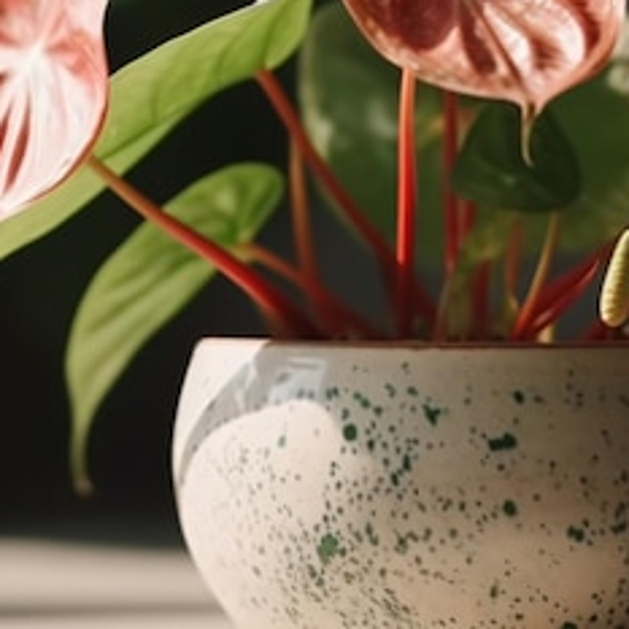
The width across the plant stem @ (406,211) works out to 0.4 centimeters.
Relative to the camera, the green leaf @ (152,112) sits at a depth of 71.3 centimeters.
The plant stem @ (406,211) and the pot rim @ (503,346) are 4.7 centimeters apart.
